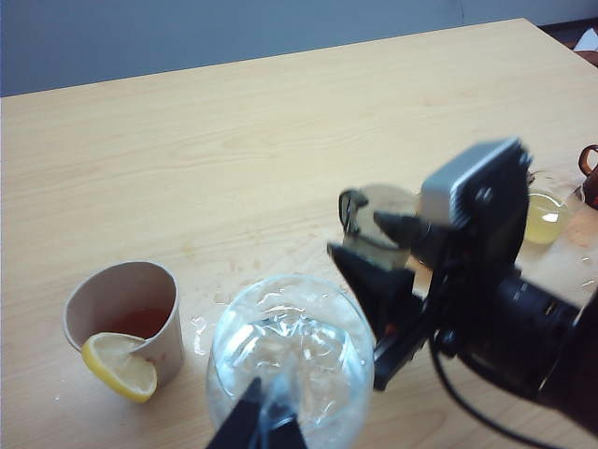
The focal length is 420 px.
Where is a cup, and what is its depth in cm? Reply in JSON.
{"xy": [129, 298], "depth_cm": 33.9}
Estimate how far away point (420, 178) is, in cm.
52.9
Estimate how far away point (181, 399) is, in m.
0.346
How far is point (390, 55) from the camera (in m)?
0.716
